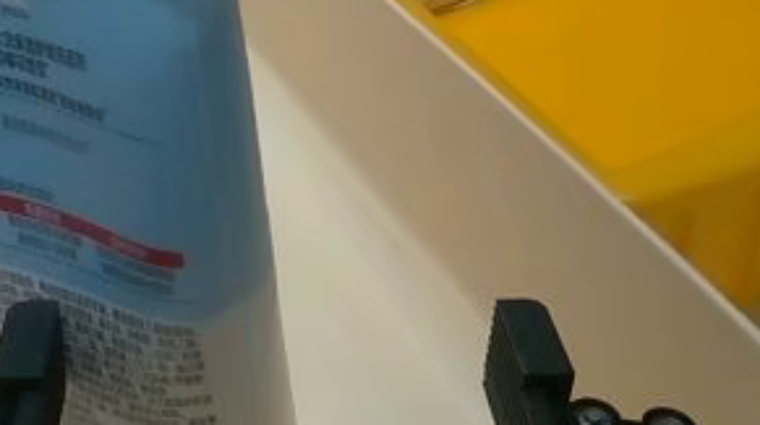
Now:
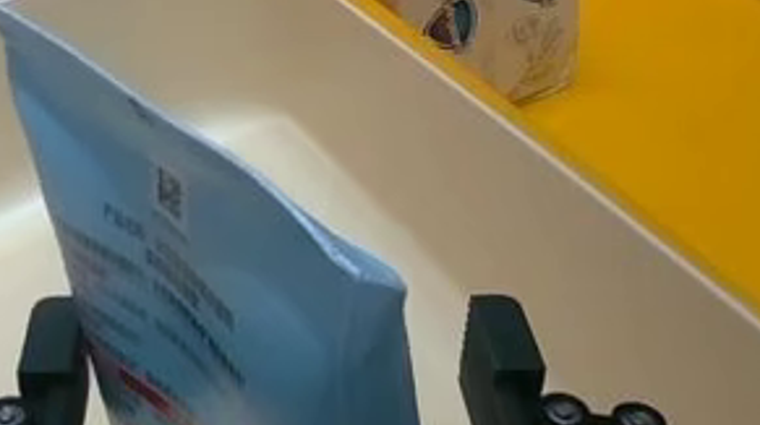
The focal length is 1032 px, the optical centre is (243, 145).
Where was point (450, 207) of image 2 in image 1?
[350, 89]
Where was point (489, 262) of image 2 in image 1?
[380, 138]
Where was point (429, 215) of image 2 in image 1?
[334, 99]
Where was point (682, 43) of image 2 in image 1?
out of view
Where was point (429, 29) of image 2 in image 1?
out of view
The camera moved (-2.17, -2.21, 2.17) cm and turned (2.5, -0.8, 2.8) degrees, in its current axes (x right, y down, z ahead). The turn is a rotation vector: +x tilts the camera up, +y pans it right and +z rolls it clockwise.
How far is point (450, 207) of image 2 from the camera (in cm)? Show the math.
Match in image 1: (350, 89)
Lens distortion: small
With the camera's turn undone = (350, 89) rotated by (-2.5, 0.8, -2.8) degrees = (363, 129)
Parallax in x = 363 − 450 = -87 px
Pixels from centre = 363 − 243 = 120 px
Depth = (focal length × move right − pixels from centre × move ahead) / parallax = (1032 × (-2.17) − 120 × 2.17) / (-87) = (-2239.44 − 260.4) / (-87) = -2499.84 / (-87) = 28.7 cm
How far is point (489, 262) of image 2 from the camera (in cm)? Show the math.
Match in image 1: (380, 138)
Lens distortion: small
With the camera's turn undone = (380, 138) rotated by (-2.5, 0.8, -2.8) degrees = (395, 176)
Parallax in x = 395 − 489 = -94 px
Pixels from centre = 395 − 243 = 152 px
Depth = (focal length × move right − pixels from centre × move ahead) / parallax = (1032 × (-2.17) − 152 × 2.17) / (-94) = (-2239.44 − 329.84) / (-94) = -2569.28 / (-94) = 27.3 cm
